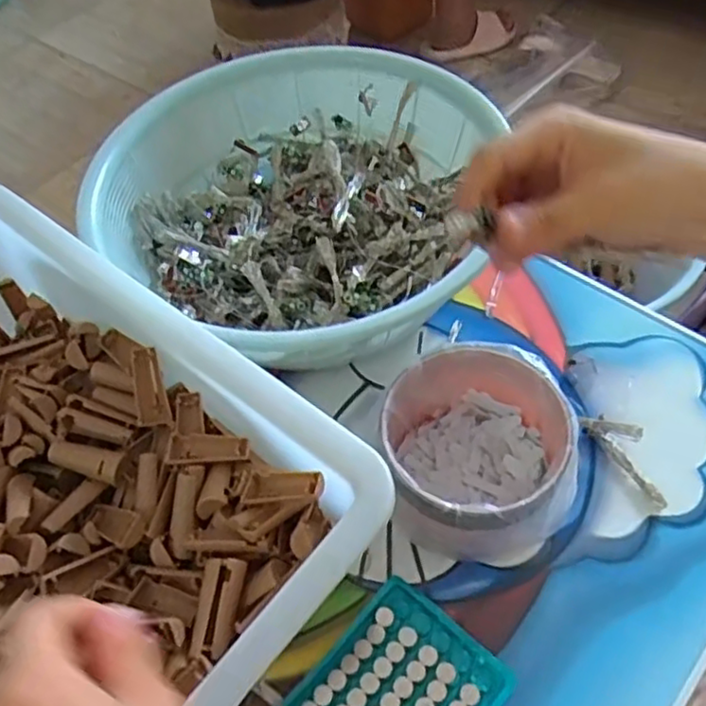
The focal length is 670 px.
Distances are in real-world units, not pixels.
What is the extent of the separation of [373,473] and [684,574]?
0.754ft

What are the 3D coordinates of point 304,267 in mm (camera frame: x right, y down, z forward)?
(-38, -67, 526)

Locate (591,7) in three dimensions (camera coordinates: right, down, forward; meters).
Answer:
(0.595, -0.864, 1.672)

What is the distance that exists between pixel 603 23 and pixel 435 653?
69.52 inches

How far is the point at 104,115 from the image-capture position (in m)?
1.616

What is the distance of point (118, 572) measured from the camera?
0.396 metres

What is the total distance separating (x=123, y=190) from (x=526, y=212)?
15.13 inches

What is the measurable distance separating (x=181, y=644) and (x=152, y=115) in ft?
1.374

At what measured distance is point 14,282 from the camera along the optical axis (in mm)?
540

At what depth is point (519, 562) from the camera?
43.3 cm

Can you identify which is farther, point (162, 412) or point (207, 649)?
point (162, 412)

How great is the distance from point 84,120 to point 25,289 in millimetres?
1265

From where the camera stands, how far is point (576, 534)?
443 mm

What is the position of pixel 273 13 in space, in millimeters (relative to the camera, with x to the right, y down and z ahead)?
(-165, -699, 1380)

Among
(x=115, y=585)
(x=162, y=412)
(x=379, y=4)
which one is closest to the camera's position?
(x=115, y=585)

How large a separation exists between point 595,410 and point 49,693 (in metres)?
0.401

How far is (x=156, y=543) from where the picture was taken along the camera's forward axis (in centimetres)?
39.2

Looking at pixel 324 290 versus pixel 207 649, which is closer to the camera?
pixel 207 649

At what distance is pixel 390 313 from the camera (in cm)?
42.7

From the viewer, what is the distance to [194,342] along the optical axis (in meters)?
0.408

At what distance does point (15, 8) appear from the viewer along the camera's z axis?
1.966 metres

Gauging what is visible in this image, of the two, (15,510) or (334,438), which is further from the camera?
(15,510)

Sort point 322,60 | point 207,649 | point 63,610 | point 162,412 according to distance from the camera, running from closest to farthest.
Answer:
point 63,610 → point 207,649 → point 162,412 → point 322,60
